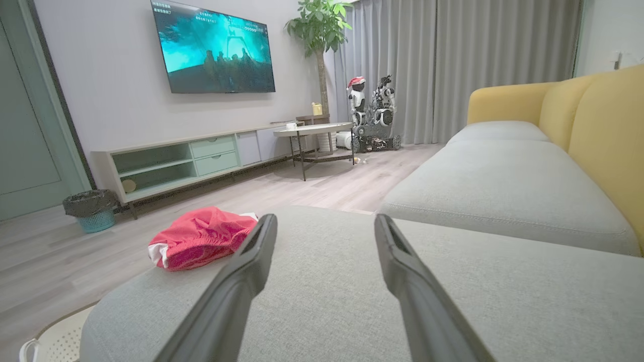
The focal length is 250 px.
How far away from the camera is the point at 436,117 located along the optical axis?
3.411 meters

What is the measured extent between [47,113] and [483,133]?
324.0cm

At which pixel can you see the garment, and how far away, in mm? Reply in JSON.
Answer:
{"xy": [202, 237], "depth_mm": 416}

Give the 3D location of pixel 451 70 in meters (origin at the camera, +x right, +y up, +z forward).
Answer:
(1.642, 1.672, 3.143)

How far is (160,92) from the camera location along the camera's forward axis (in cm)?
199.8

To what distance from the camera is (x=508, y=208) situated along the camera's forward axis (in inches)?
22.78

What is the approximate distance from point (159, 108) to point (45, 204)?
1332mm

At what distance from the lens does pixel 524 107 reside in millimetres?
2171

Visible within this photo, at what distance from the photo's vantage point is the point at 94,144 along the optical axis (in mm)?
1689

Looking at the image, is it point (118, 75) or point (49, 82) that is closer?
point (49, 82)

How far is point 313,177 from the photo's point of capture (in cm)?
236.2

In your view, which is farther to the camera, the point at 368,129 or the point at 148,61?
the point at 368,129

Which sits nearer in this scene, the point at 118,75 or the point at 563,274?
the point at 563,274

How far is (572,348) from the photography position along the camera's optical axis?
0.210 meters

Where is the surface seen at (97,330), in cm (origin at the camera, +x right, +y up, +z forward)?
(-33.2, -19.1, 35.0)

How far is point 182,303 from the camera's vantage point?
34.9cm

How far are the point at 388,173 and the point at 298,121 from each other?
1.395 metres

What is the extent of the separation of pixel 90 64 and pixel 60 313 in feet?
5.379
